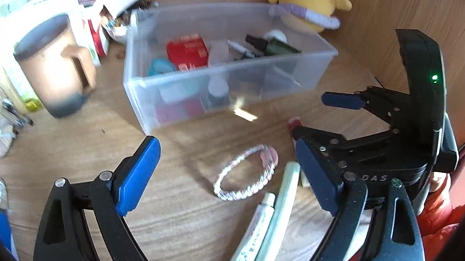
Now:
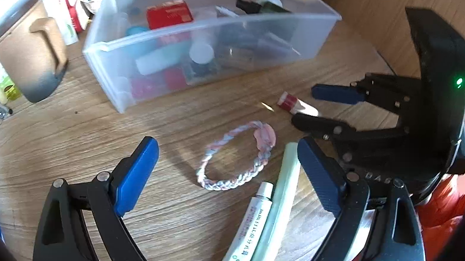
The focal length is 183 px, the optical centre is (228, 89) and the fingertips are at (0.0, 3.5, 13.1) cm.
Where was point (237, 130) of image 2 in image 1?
[247, 152]
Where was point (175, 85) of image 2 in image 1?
[194, 113]
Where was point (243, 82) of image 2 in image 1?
[252, 111]
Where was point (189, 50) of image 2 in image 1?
[209, 86]
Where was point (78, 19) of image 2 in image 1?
[101, 45]
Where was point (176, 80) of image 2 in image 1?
[195, 109]
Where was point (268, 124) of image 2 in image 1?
[272, 147]
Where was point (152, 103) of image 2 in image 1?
[174, 127]
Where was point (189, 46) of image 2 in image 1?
[209, 83]
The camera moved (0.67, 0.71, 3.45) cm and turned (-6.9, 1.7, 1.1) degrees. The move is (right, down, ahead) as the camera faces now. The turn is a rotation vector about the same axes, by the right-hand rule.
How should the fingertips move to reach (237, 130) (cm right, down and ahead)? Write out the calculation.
Match in image 1: (247, 152)
Lens distortion: small
Corrected for the turn = (247, 152) rotated by (6.9, -1.7, -1.1) degrees = (242, 128)
Shift in x = 242 - 237 = 5 px, too small to triangulate
Estimated depth ≈ 14.0 cm
Right of the camera = (x - centre x) · depth / focal length = (237 - 228) · 14.0 / 183 = 0.7 cm
Down from the camera = (y - centre y) · depth / focal length = (130 - 89) · 14.0 / 183 = 3.1 cm
From the fingertips = (right, down, depth) - fingertips = (0.7, 3.1, 14.0) - (0.0, 3.5, 13.1) = (0.7, -0.4, 0.9) cm
If I closed now, would that point be between the fingertips? maybe
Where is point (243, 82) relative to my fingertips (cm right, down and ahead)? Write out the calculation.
Match in image 1: (252, 111)
Lens distortion: small
Corrected for the turn = (252, 111) rotated by (6.9, -1.7, -1.1) degrees = (247, 88)
Shift in y = 88 - 82 = 6 px, too small to triangulate
Estimated depth ≈ 19.2 cm
Right of the camera = (x - centre x) · depth / focal length = (243 - 228) · 19.2 / 183 = 1.6 cm
Down from the camera = (y - centre y) · depth / focal length = (82 - 89) · 19.2 / 183 = -0.7 cm
From the fingertips = (right, down, depth) - fingertips = (1.6, -0.7, 19.2) - (0.0, 3.5, 13.1) = (1.6, -4.2, 6.1) cm
If I closed now, would that point be between the fingertips? no
